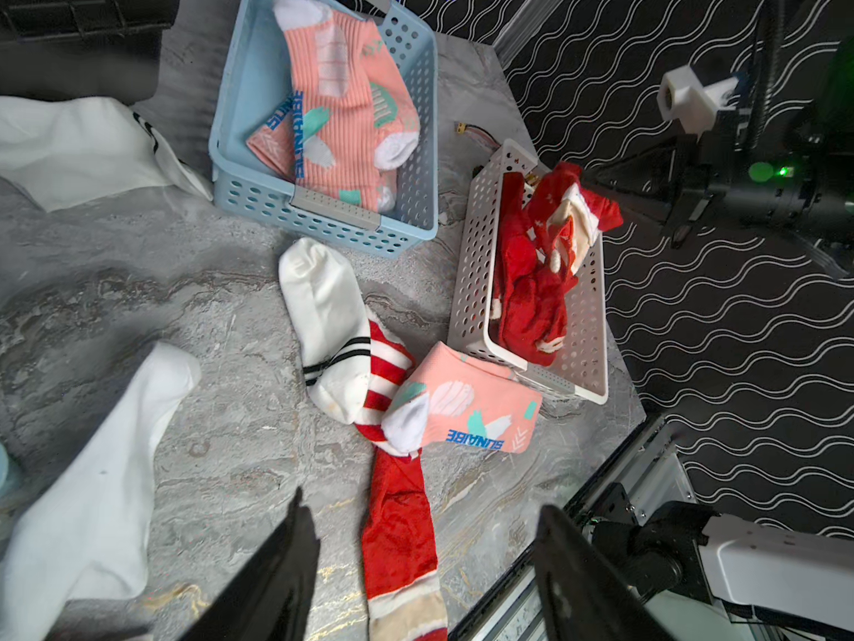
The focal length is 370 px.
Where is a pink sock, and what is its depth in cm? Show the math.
Pixel: (322, 33)
Opposite edges: (293, 109), (372, 99)
Apparent size = √((372 − 293)² + (109 − 99)²) = 80 px
True size ≈ 8.1 cm
Distance from the camera = focal length × true size / apparent size = 370 × 8.1 / 80 = 37.5 cm
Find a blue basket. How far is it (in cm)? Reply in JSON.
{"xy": [252, 193], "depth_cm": 32.6}
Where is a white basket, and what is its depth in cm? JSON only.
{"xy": [590, 384], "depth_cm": 48.8}
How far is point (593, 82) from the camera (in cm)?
65.5
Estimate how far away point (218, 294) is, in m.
0.334
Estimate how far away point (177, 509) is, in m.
0.279
